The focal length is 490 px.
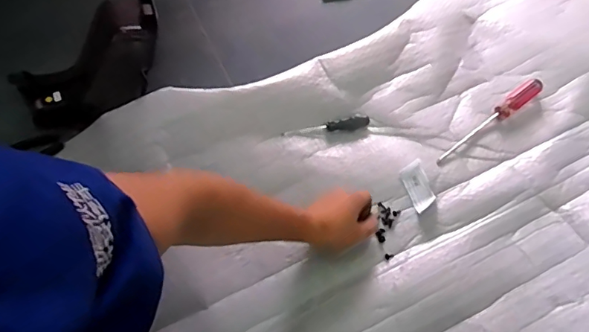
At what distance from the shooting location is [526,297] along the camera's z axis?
0.668 meters

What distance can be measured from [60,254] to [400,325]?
20.48 inches

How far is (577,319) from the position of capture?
64.6 centimetres

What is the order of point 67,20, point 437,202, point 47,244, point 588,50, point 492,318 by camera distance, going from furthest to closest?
point 67,20
point 588,50
point 437,202
point 492,318
point 47,244

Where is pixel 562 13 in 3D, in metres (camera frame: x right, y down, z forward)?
(0.488, -0.278, 0.885)

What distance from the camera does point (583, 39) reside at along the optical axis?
0.860 m

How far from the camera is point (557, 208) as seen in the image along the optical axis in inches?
28.67

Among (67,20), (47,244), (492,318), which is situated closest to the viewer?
(47,244)

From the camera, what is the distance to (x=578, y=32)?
0.866 meters

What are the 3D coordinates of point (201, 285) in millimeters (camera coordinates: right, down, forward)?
(-129, 165, 671)

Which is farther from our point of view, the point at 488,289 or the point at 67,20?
the point at 67,20

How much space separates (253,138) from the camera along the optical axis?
760 millimetres

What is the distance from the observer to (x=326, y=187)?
29.20 inches

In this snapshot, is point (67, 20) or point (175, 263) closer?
point (175, 263)

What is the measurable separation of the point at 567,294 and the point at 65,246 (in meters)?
0.663

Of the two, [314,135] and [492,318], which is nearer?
[492,318]

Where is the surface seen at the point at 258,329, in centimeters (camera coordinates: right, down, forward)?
(-4.9, 22.1, 65.7)

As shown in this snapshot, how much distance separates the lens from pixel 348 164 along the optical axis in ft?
2.478

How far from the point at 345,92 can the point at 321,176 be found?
149 millimetres

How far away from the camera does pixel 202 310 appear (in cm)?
66.2

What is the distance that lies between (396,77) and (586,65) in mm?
331

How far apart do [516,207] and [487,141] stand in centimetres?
11.5

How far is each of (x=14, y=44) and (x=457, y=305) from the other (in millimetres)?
896
